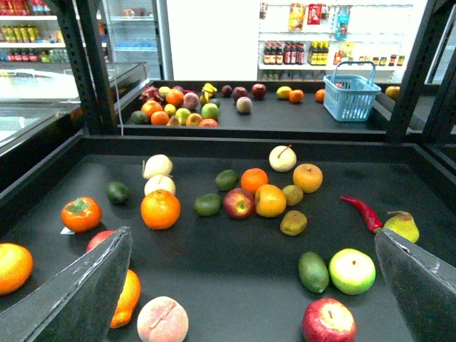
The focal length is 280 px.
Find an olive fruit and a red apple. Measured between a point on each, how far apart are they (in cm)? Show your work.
Olive fruit: at (292, 194), depth ≈ 76.3 cm
Red apple: at (239, 203), depth ≈ 72.5 cm
Offset across the image ≈ 14.6 cm
Depth offset = 76.3 - 72.5 = 3.8 cm
Distance = √(offset across the image² + depth offset²) = √(14.6² + 3.8²) = 15.1 cm
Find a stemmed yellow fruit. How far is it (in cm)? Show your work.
Pixel: (308, 177)
Edge pixels: (293, 178), (323, 178)
Size in pixels = 323 - 293 = 30 px
True size ≈ 8.6 cm
Distance = focal length · true size / size in pixels = 280 · 8.6 / 30 = 80.3 cm
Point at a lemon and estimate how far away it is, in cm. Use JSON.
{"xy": [283, 92], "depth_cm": 162.3}
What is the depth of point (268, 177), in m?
0.93
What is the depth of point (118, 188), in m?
0.79
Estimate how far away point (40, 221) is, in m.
0.73
